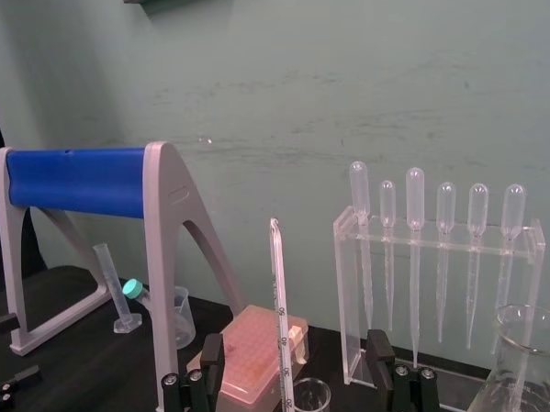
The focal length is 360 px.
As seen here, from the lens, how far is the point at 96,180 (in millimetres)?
380

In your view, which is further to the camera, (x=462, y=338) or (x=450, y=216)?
(x=462, y=338)

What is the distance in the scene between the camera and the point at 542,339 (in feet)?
0.737

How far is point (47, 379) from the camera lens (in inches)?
17.68

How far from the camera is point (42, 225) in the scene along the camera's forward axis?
125.0 cm

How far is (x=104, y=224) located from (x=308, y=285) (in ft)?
2.221

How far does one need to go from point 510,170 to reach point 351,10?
1.093ft

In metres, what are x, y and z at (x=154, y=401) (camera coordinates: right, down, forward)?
(-0.135, 0.219, 0.395)

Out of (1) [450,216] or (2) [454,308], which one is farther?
(2) [454,308]

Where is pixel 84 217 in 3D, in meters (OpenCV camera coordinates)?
(-0.603, 0.038, 1.134)

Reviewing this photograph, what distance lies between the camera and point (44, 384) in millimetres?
441

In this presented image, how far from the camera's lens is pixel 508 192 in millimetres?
264

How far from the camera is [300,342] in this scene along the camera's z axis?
39.7cm

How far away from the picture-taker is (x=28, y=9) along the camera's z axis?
0.923m

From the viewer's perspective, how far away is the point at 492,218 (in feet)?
1.822

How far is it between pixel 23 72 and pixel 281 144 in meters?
0.847

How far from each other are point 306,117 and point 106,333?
1.573ft

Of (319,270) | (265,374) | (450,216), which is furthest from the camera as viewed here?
(319,270)

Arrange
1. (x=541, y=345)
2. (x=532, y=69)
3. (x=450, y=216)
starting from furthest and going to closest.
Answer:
(x=532, y=69) > (x=450, y=216) > (x=541, y=345)

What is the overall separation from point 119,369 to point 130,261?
0.699 meters

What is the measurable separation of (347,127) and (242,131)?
22.1 cm

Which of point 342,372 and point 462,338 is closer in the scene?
point 342,372

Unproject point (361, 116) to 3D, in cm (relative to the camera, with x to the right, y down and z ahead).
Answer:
(14.3, -14.7, 60.3)
